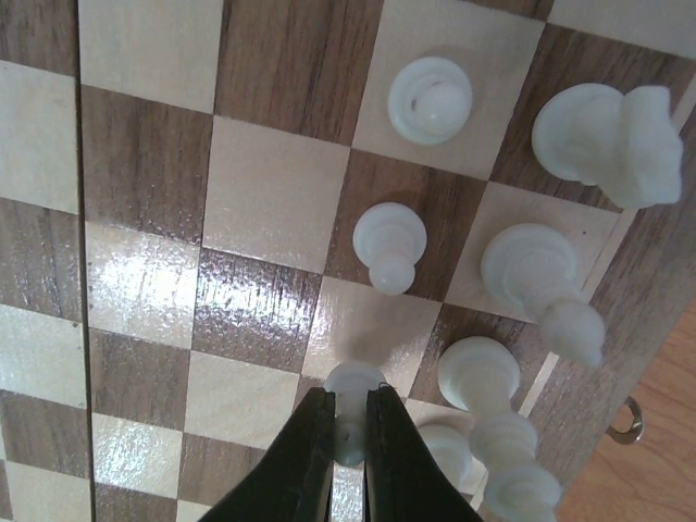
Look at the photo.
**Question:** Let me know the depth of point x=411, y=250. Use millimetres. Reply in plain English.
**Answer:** The z-distance from the camera to point x=411, y=250 is 87 mm.

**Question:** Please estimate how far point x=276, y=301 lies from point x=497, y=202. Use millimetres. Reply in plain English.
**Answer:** The 3D distance between point x=276, y=301 and point x=497, y=202 comes to 56 mm.

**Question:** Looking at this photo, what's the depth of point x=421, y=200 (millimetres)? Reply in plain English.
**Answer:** The distance from the camera to point x=421, y=200 is 93 mm.

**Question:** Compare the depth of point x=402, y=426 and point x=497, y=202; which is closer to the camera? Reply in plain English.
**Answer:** Depth-wise, of point x=402, y=426 and point x=497, y=202, the nearer is point x=402, y=426.

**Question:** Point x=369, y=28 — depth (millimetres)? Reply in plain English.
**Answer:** Point x=369, y=28 is at a depth of 80 mm.

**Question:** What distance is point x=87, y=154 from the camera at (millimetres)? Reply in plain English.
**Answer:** The distance between the camera and point x=87, y=154 comes out to 94 mm.

